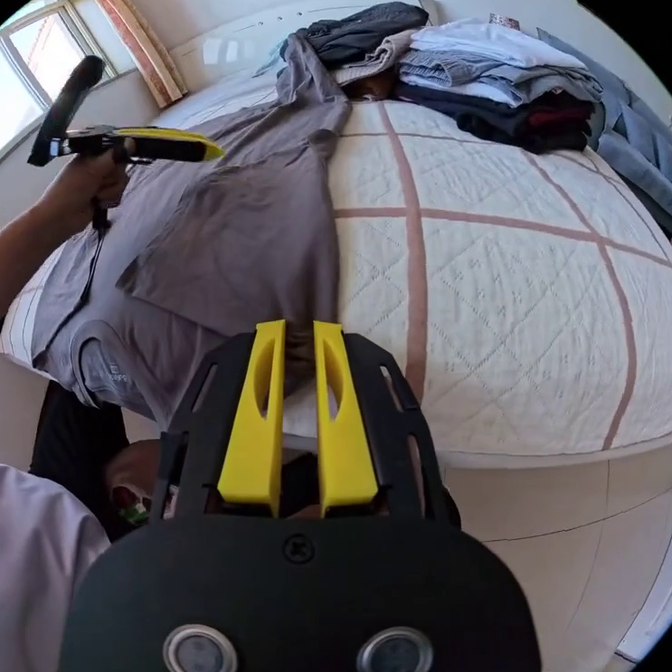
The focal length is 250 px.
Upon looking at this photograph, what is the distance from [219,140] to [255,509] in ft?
1.754

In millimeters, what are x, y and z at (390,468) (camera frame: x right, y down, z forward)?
(16, 36, 64)

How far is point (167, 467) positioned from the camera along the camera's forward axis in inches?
2.19

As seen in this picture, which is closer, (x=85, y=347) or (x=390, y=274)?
(x=390, y=274)

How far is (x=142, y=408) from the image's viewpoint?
208 millimetres

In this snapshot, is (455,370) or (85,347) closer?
(455,370)

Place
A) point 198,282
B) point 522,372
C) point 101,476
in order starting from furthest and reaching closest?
1. point 101,476
2. point 198,282
3. point 522,372

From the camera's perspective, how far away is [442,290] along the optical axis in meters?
0.152

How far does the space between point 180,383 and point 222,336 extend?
0.063m

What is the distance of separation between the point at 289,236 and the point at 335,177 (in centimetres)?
9.6

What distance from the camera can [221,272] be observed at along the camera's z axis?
0.180m

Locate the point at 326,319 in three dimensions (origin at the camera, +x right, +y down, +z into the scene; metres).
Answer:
(-0.006, -0.010, 0.158)

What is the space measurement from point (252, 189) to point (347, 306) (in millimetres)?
162

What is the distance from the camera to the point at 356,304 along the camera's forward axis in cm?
16.0

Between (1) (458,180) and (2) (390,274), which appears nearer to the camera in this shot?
(2) (390,274)

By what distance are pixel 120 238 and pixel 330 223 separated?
291 millimetres

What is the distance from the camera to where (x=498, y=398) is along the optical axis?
0.435 ft

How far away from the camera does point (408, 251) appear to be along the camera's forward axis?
168 mm

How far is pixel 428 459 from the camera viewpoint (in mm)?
67

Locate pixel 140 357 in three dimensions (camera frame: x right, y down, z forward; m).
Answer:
(-0.172, 0.016, 0.181)

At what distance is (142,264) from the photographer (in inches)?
8.03

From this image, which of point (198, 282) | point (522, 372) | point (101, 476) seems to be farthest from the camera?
point (101, 476)
